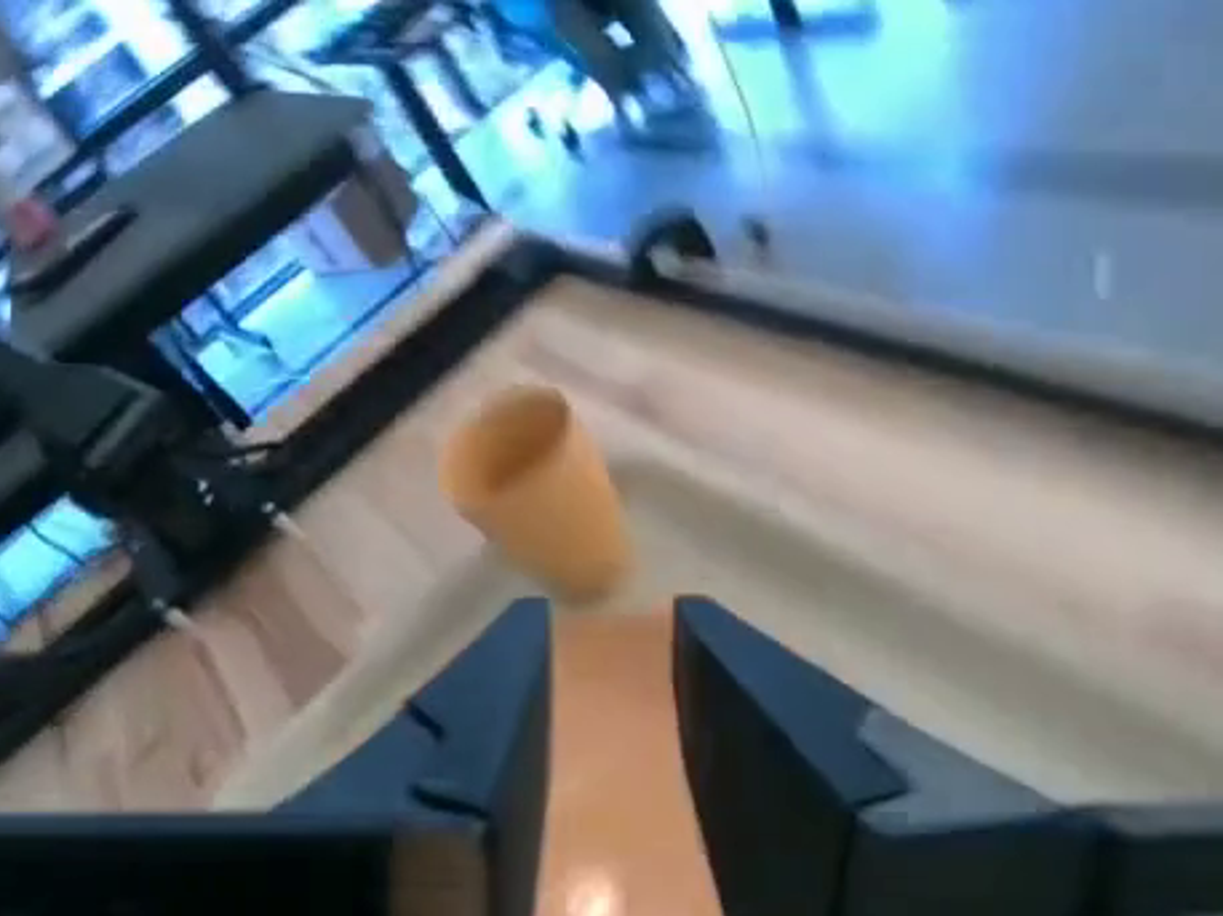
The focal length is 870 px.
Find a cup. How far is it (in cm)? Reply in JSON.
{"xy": [527, 482], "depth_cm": 39.7}
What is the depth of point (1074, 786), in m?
0.301
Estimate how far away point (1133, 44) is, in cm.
216.8
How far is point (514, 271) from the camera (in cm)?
77.4
